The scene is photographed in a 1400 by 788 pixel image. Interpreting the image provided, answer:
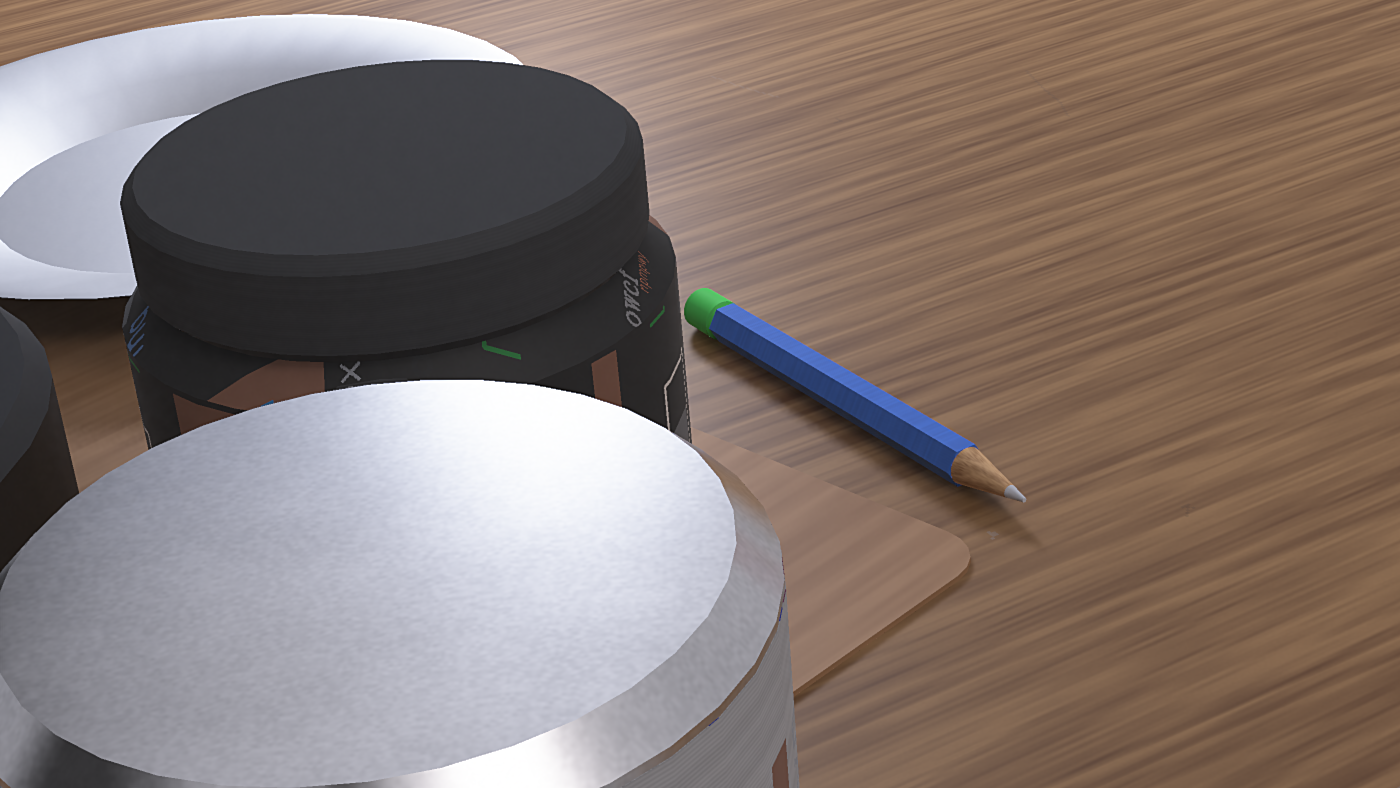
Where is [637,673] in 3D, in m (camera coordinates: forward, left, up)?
(0.194, 0.005, -0.023)

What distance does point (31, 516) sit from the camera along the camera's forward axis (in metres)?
0.40

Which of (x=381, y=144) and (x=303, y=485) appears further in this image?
(x=381, y=144)

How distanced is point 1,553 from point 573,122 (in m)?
0.13

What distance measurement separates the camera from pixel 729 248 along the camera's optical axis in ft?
1.71

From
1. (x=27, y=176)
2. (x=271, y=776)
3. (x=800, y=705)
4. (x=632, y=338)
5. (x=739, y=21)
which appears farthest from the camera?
(x=739, y=21)

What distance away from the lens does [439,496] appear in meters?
0.22

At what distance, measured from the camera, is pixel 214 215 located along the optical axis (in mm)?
306

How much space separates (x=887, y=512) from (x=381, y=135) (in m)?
0.13

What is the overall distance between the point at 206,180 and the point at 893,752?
13.4cm

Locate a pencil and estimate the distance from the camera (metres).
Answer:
(847,394), 0.446 metres

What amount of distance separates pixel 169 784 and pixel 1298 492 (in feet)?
0.90

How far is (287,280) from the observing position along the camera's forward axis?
11.55 inches

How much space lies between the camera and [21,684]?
19.9 cm

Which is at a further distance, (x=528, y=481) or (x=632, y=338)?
(x=632, y=338)

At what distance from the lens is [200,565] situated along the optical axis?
0.21 m

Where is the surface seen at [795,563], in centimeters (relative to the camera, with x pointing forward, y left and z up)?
(40.7, -1.6, -2.9)

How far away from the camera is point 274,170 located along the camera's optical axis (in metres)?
0.32
